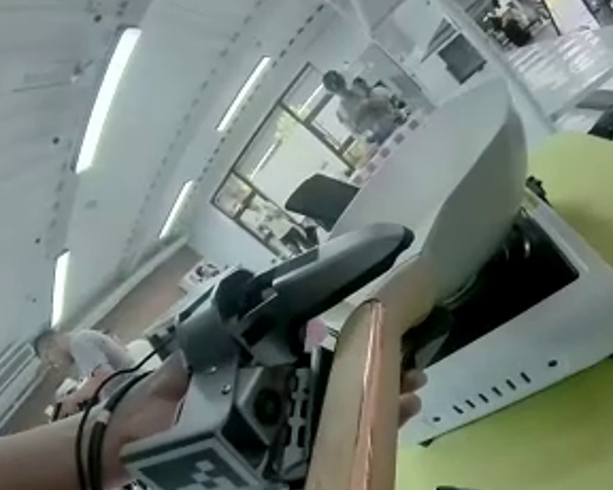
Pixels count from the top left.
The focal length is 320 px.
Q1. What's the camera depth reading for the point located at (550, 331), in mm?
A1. 182 mm

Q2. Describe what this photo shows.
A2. In a tilted view of a bright indoor room, a person's arm works a gripper holding a smooth pale object near a white vented unit on a yellow-green surface, with other people in the background.

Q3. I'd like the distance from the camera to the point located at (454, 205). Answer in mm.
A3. 191 mm

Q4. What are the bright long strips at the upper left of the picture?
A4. ceiling lights

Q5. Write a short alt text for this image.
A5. A hand-held gripper holds a pale, curved object beside a white box-like appliance in a bright workspace.

